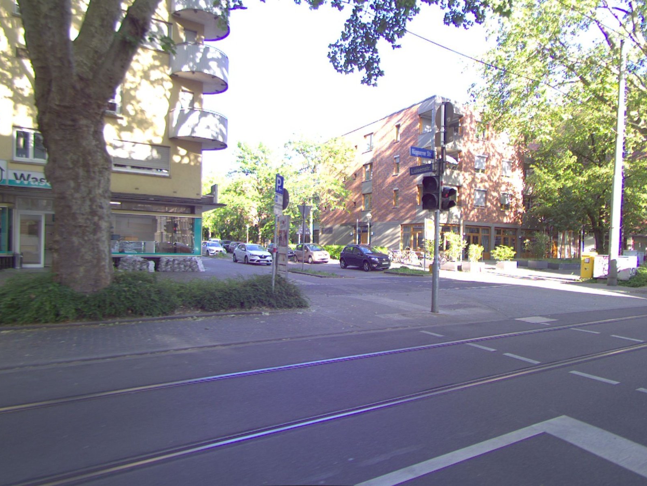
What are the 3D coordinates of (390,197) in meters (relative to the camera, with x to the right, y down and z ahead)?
(6.42, -4.18, 38.66)

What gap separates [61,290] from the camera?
669cm

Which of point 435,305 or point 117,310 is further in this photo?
point 435,305

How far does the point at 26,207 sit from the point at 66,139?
11635mm

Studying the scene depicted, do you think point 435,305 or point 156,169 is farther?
point 156,169

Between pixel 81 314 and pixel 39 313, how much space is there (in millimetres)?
603

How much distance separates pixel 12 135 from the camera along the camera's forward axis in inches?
604

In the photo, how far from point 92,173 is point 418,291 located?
9.78 m

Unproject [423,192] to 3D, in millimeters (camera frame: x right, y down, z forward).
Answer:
(2268, -1085, 9098)

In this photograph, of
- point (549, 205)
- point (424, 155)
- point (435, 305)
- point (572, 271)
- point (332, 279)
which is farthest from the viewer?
point (549, 205)

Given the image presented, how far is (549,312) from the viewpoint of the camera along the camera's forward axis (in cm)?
933

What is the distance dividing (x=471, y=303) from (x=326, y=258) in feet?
73.1

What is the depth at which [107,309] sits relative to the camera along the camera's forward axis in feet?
23.0

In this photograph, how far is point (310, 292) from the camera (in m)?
11.4

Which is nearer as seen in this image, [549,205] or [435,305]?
[435,305]

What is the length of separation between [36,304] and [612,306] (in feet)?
42.7

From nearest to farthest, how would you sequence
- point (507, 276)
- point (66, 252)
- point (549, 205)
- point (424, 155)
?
point (66, 252) < point (424, 155) < point (507, 276) < point (549, 205)

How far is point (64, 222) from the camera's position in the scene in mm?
6845

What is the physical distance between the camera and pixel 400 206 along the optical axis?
123 ft

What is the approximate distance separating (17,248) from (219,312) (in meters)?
16.8

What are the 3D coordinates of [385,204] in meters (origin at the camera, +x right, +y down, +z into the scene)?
(6.05, -3.66, 39.37)

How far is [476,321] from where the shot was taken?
8107 mm

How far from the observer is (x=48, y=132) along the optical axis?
663cm
